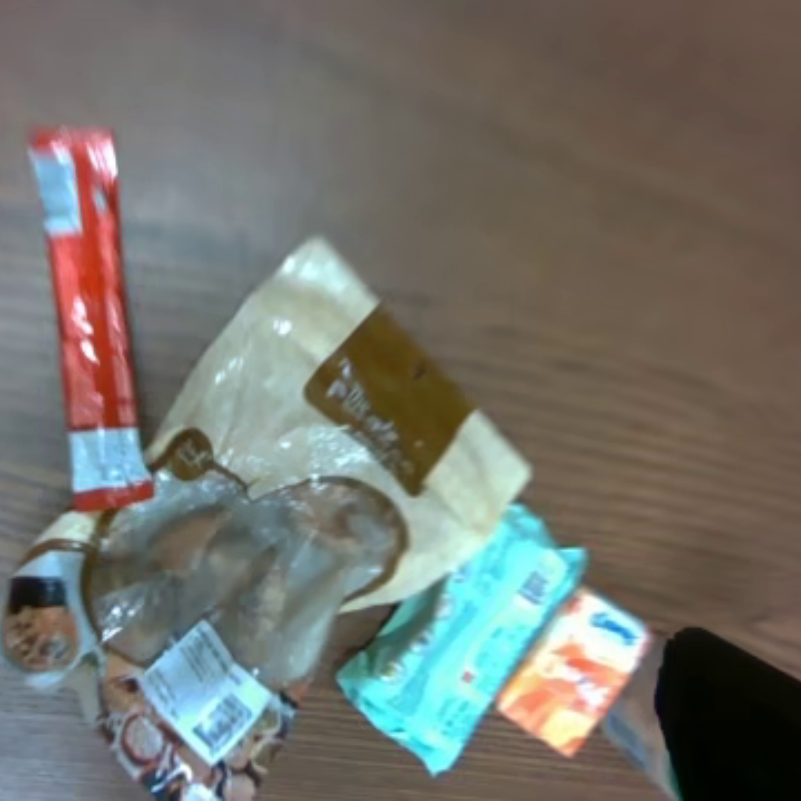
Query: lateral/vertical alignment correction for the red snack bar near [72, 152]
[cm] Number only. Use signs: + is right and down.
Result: -10.3, -4.0
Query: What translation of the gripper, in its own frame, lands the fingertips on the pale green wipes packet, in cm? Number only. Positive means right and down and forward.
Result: 4.9, 18.7, 17.8
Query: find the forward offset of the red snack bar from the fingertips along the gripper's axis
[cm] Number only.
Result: 24.1
